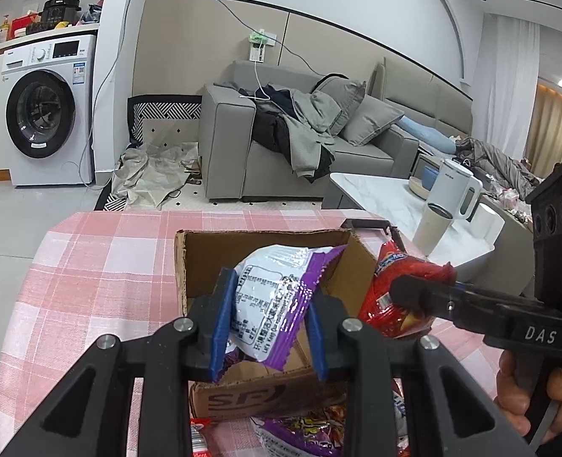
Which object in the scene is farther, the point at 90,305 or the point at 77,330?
the point at 90,305

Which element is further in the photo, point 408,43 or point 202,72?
point 408,43

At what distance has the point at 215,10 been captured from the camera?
4.155ft

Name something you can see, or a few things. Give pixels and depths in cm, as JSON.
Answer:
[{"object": "cup", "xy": [431, 229], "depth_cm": 60.6}, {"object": "white kettle", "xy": [453, 192], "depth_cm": 81.2}, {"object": "grey sofa", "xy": [362, 162], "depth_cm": 149.6}, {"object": "marble coffee table", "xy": [386, 201], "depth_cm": 93.2}, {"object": "open cardboard box", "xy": [209, 256], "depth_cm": 26.0}, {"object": "pink checked tablecloth", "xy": [106, 273], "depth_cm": 28.8}]

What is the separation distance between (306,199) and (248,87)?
0.815m

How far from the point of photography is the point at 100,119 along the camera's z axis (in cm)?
102.9

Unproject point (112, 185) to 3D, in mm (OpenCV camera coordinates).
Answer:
(-884, -209, 1154)

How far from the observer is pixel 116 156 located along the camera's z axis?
4.135 ft

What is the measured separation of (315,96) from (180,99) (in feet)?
3.081

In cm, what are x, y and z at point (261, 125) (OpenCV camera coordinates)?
(-8.7, -48.6, 115.9)

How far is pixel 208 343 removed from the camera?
7.4 cm

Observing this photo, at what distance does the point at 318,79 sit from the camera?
66.92 inches

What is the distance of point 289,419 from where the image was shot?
0.553 ft

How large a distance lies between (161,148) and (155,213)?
151.7 centimetres

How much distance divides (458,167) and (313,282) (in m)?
0.979

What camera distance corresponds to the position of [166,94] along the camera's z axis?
1516mm

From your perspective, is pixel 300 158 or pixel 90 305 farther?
pixel 300 158

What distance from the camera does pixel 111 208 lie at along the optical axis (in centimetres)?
106.2
